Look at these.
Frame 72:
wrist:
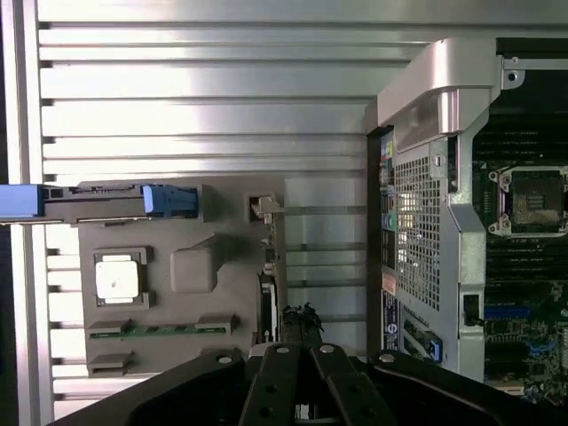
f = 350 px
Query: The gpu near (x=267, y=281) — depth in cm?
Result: The depth is 30.9 cm.
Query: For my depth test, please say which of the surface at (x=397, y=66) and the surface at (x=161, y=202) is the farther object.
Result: The surface at (x=397, y=66) is deeper.
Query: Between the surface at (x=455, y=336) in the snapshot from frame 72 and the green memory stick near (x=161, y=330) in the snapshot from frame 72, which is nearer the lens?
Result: The surface at (x=455, y=336) in the snapshot from frame 72 is closest.
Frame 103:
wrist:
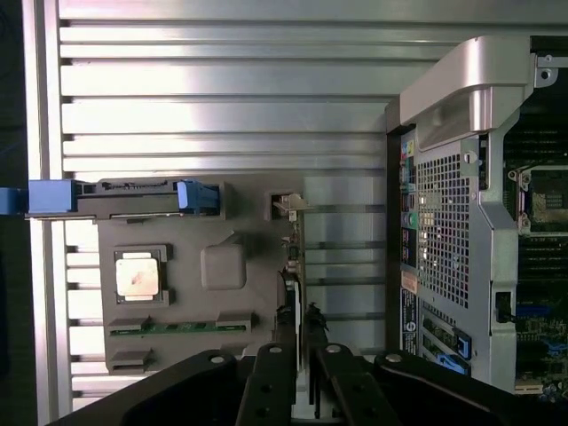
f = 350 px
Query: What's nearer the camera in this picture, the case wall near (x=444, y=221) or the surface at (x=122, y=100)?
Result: Going with the case wall near (x=444, y=221).
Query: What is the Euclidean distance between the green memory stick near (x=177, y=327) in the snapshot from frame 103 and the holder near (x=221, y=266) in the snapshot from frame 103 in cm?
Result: Best guess: 16.5 cm.
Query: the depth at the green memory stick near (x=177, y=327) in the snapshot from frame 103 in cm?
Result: Approximately 35.9 cm.
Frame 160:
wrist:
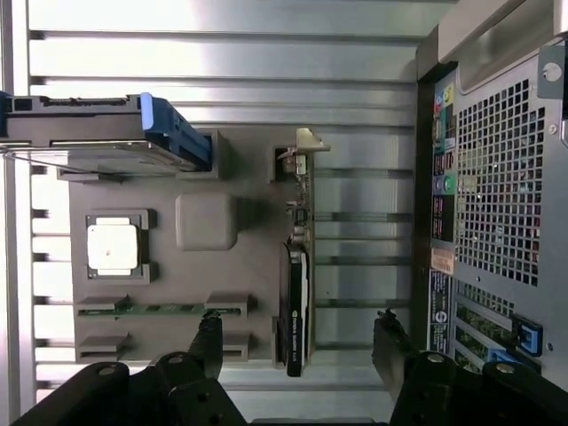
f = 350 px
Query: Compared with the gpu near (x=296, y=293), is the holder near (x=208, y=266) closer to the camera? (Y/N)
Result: N.
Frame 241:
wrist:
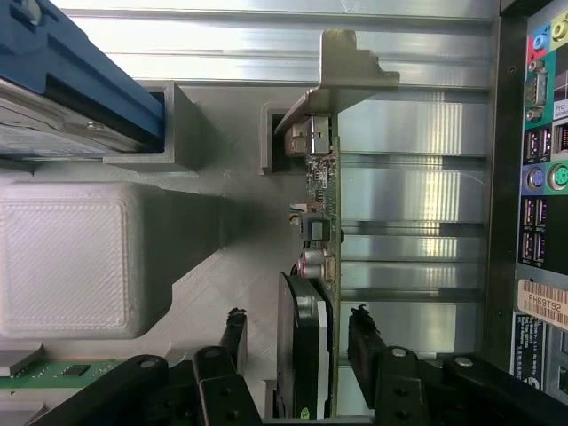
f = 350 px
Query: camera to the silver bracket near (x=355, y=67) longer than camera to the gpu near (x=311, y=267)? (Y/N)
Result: N.
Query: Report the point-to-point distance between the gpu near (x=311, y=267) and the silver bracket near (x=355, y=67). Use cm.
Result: The distance is about 7.8 cm.
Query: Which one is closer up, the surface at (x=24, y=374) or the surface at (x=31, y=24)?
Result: Looks like the surface at (x=31, y=24).
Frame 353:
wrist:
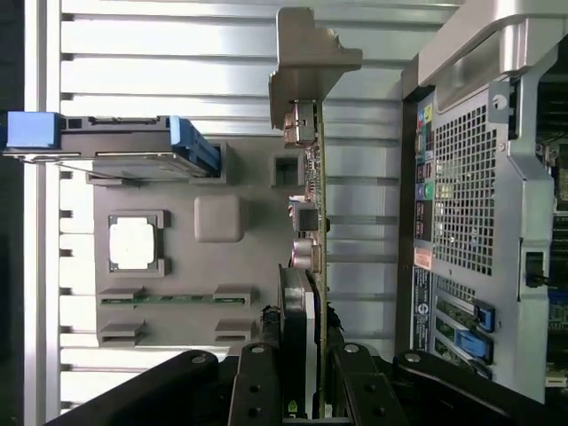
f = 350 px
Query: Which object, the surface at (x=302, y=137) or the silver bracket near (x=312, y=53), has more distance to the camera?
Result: My answer is the surface at (x=302, y=137).
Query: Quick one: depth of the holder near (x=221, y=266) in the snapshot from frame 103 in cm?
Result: 23.3 cm or so.
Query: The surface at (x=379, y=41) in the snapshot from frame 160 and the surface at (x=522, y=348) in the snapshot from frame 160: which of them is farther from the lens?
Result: The surface at (x=379, y=41) in the snapshot from frame 160 is further away.
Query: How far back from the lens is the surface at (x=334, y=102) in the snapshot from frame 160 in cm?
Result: I'd estimate 31.3 cm.
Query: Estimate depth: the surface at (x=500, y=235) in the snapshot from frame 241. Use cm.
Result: It's 19.0 cm away.
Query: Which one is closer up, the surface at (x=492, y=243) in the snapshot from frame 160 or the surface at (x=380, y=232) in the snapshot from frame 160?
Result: The surface at (x=492, y=243) in the snapshot from frame 160 is closer to the camera.
